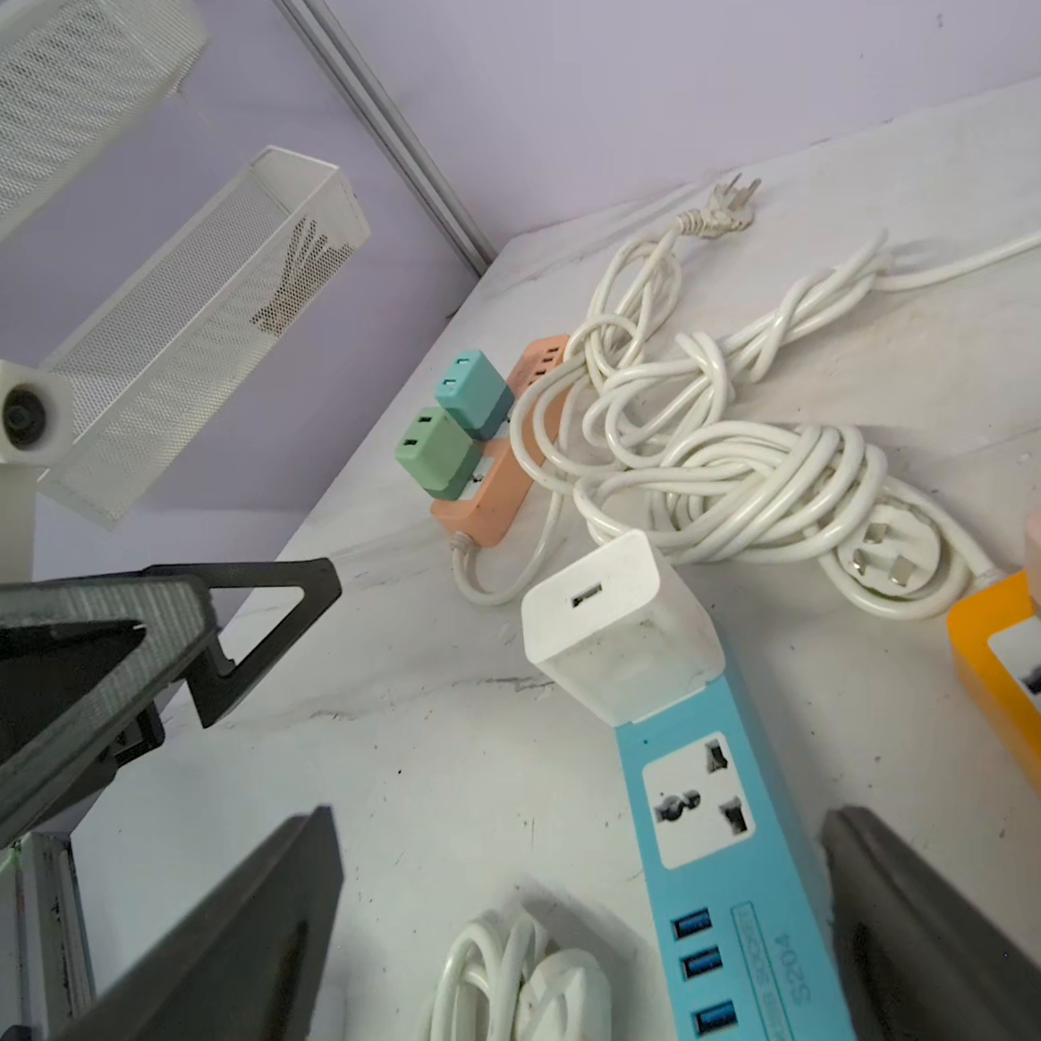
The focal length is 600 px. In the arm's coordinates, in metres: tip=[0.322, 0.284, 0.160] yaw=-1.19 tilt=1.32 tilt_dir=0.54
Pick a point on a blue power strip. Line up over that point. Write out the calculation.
Blue power strip: pixel (744, 899)
Where the gripper would land: (803, 985)
Gap right in the picture ≈ -0.012 m
Gap up in the picture ≈ 0.021 m
Picture right, in the arm's axes = (cos(yaw), sin(yaw)) = (cos(-1.19), sin(-1.19)) = (0.372, -0.928)
Picture up, in the arm's axes = (-sin(yaw), cos(yaw)) = (0.928, 0.372)
Move = gap right * picture right + gap up * picture up = -0.012 * (0.372, -0.928) + 0.021 * (0.928, 0.372) = (0.015, 0.019) m
Goal = tip + move = (0.322, 0.284) + (0.015, 0.019) = (0.337, 0.303) m
Length of the move = sqrt(0.015^2 + 0.019^2) = 0.024 m
Lined up to begin with (within 0.02 m)? 0.024 >= 0.02, so no
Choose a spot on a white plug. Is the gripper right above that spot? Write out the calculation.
White plug: pixel (619, 634)
Where the gripper would land: (803, 985)
Gap right in the picture ≈ -0.024 m
Gap up in the picture ≈ 0.084 m
Picture right, in the arm's axes = (cos(yaw), sin(yaw)) = (cos(-1.19), sin(-1.19)) = (0.372, -0.928)
Picture up, in the arm's axes = (-sin(yaw), cos(yaw)) = (0.928, 0.372)
Move = gap right * picture right + gap up * picture up = -0.024 * (0.372, -0.928) + 0.084 * (0.928, 0.372) = (0.069, 0.054) m
Goal = tip + move = (0.322, 0.284) + (0.069, 0.054) = (0.391, 0.338) m
Length of the move = sqrt(0.069^2 + 0.054^2) = 0.088 m
Lined up (within 0.02 m)? 0.088 >= 0.02, so no
